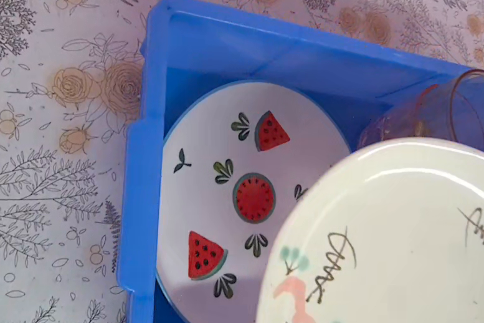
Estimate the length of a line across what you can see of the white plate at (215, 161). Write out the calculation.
True size ≈ 19.3 cm
Opposite edges: (176, 309), (286, 88)
Size in pixels = √((286 − 176)² + (309 − 88)²) = 247 px
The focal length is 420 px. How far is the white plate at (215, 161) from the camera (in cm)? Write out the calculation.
Distance = focal length × true size ÷ size in pixels = 420 × 19.3 ÷ 247 = 32.8 cm
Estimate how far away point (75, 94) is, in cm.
32.3
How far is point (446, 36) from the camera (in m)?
0.532
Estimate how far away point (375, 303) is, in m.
0.246
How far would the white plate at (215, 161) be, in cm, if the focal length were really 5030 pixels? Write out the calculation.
Distance = focal length × true size ÷ size in pixels = 5030 × 19.3 ÷ 247 = 393.0 cm
